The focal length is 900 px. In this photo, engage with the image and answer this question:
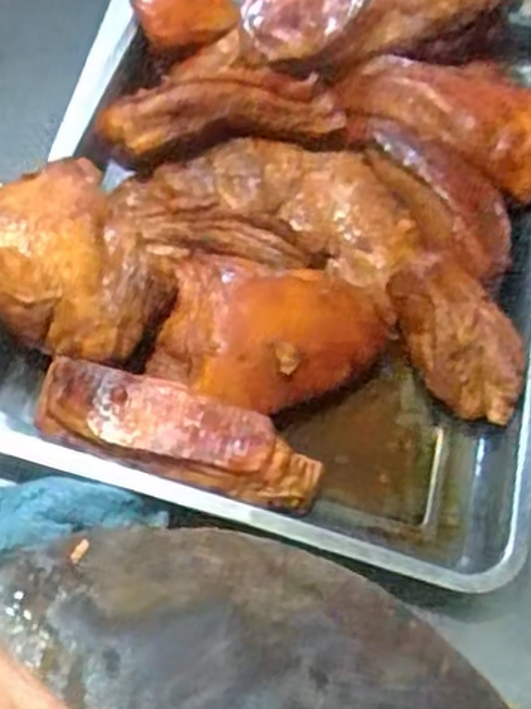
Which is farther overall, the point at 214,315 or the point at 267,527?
the point at 214,315

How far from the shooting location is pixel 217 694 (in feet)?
1.533

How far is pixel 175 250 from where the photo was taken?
688 mm

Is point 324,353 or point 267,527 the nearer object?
point 267,527

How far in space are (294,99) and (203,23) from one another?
127 millimetres

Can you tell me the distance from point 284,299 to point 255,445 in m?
0.111

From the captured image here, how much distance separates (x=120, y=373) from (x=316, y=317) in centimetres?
14.7

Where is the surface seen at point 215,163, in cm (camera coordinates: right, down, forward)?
(-4.1, -15.1, 73.5)

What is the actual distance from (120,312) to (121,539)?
0.571 feet

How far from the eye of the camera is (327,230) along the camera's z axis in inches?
28.46

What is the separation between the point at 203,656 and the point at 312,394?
223 mm

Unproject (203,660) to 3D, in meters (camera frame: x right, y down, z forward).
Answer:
(-0.033, 0.165, 0.476)

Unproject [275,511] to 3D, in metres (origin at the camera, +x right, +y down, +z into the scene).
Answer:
(0.006, 0.099, 0.570)

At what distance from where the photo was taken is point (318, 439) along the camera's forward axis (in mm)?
636

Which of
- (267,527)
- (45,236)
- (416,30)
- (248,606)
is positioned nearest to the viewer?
(248,606)

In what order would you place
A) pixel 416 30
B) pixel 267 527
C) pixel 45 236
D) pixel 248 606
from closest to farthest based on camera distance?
pixel 248 606 → pixel 267 527 → pixel 45 236 → pixel 416 30

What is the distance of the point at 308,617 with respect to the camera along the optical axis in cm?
49.4

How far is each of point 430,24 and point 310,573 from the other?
0.489 metres

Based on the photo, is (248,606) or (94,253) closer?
(248,606)

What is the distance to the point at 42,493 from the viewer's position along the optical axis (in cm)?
54.8

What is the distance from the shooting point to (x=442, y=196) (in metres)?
0.722

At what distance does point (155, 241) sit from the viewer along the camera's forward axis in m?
0.698

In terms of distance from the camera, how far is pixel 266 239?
0.672 meters
